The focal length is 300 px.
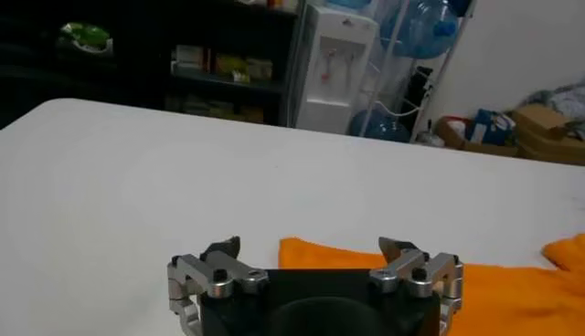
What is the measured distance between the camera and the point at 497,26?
184.7 centimetres

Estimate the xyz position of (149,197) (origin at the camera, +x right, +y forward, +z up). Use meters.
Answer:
(-0.153, 0.314, -0.028)

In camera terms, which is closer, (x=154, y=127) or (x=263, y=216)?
(x=263, y=216)

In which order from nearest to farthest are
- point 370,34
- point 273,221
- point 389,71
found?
1. point 273,221
2. point 370,34
3. point 389,71

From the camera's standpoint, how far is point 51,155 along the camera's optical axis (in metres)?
0.337

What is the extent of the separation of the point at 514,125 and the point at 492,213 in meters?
1.970

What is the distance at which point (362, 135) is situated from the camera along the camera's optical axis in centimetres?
174.6

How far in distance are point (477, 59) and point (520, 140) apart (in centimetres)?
59.9

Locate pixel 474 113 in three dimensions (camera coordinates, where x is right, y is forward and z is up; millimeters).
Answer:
(1310, 2172, 416)

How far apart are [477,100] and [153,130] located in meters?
2.305

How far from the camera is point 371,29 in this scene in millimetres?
1407

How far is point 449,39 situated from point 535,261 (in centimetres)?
131.1

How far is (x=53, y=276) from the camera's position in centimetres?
22.7

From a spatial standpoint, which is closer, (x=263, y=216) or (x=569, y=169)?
(x=263, y=216)

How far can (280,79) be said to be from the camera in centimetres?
173.1

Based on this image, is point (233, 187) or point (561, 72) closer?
point (233, 187)

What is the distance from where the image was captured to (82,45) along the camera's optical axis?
4.495 ft

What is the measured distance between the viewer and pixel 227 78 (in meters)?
1.580

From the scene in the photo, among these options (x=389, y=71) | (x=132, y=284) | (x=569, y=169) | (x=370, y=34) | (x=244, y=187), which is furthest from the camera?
(x=389, y=71)

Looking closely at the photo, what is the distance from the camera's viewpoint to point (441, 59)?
74.87 inches

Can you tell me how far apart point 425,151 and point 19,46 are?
1644 millimetres

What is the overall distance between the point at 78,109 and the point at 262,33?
1.402 m

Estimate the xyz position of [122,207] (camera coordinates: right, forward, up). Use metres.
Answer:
(-0.172, 0.296, -0.037)
